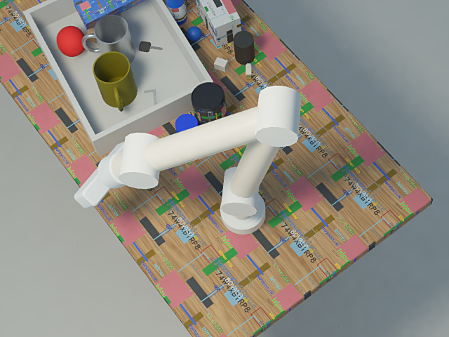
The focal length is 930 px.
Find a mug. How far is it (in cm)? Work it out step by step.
Location: (112, 72)
Opposite edges: (106, 52), (124, 106)
Size in pixels = sqrt((124 - 106)^2 + (106 - 52)^2) = 57 px
Physical size: about 13.2 cm
Distance = focal length * physical size / size in pixels = 930 * 13.2 / 57 = 215.4 cm
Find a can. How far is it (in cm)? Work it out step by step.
Location: (208, 102)
Opposite edges: (192, 105), (224, 99)
Size in pixels = sqrt((224 - 192)^2 + (105 - 99)^2) = 33 px
Physical size: about 7.2 cm
Distance = focal length * physical size / size in pixels = 930 * 7.2 / 33 = 202.9 cm
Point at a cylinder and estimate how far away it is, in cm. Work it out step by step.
Location: (244, 47)
Opposite edges: (234, 48), (253, 46)
Size in pixels = sqrt((253 - 234)^2 + (48 - 46)^2) = 19 px
Physical size: about 4.3 cm
Distance = focal length * physical size / size in pixels = 930 * 4.3 / 19 = 210.5 cm
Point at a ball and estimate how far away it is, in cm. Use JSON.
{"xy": [193, 34], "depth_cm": 218.6}
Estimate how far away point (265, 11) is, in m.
2.98
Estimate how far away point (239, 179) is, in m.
1.80
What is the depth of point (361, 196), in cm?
201.2
